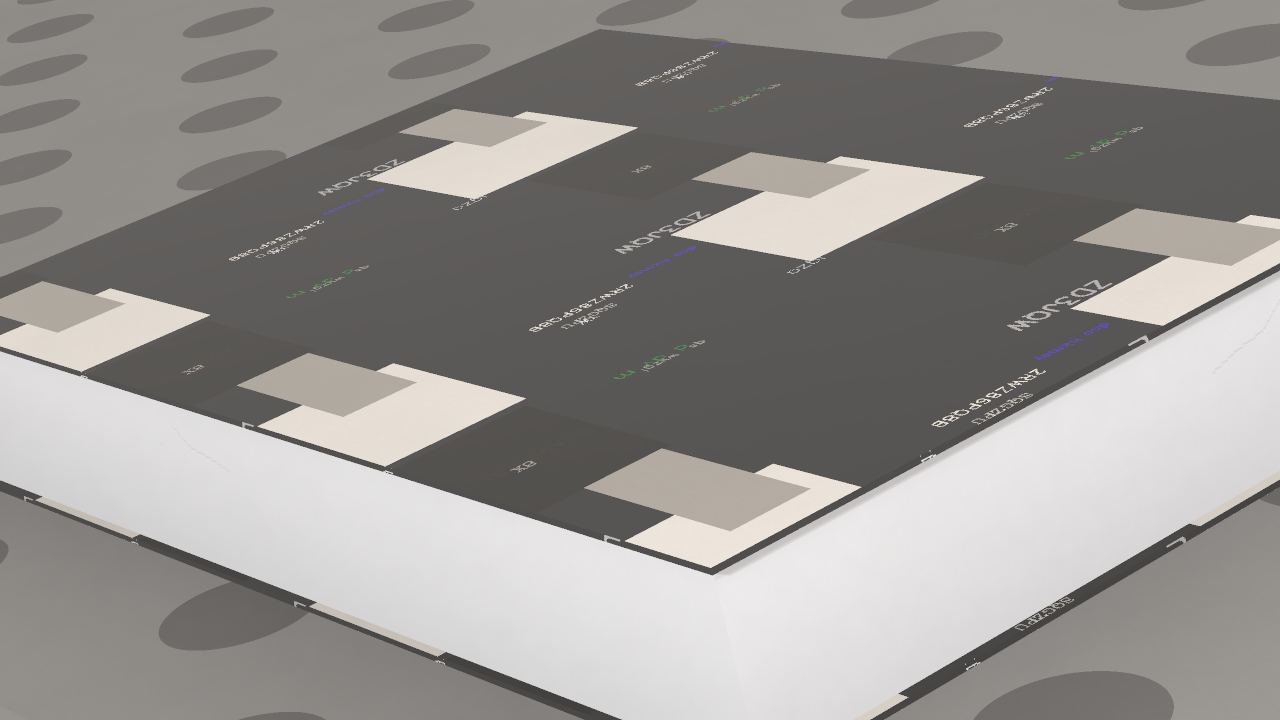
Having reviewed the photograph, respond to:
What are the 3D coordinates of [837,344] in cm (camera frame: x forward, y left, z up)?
(44.7, -2.7, 0.2)

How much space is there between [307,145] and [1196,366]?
337 millimetres

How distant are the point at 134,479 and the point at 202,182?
0.215 metres

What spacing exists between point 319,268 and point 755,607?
0.536 feet

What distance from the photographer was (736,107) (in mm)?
570

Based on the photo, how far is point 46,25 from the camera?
92.3cm

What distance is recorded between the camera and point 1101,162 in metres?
0.495

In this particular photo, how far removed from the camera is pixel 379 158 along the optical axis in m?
0.592

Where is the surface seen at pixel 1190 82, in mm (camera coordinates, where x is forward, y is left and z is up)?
(626, -105, 53)

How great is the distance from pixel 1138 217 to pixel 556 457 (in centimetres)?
9.6

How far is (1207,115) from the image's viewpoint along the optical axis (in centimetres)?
50.5

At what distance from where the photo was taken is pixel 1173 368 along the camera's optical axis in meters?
0.431

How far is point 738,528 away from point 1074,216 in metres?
0.103

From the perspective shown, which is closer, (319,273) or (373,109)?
(319,273)

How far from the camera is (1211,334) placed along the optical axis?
1.427 feet

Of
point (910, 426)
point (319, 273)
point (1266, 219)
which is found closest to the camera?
point (910, 426)

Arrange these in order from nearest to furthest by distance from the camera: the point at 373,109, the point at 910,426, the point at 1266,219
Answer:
the point at 910,426, the point at 1266,219, the point at 373,109

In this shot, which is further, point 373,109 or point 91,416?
point 373,109

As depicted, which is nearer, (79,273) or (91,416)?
(91,416)

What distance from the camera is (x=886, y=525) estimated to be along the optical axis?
1.328 ft

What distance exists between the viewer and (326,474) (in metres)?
0.462

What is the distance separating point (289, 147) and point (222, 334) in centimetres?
22.5

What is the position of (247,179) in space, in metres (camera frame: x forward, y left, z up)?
(0.599, 0.072, 0.033)
